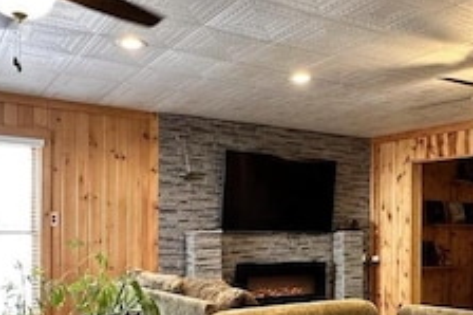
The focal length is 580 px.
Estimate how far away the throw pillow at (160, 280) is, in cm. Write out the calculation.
Edge pixels: (135, 278), (184, 284)
Real size ≈ 32.8 cm
Size in the image = √((184 - 135)² + (284 - 278)²) = 49 px
Distance from the camera = focal length × real size / size in the image = 580 × 32.8 / 49 = 388.2 cm
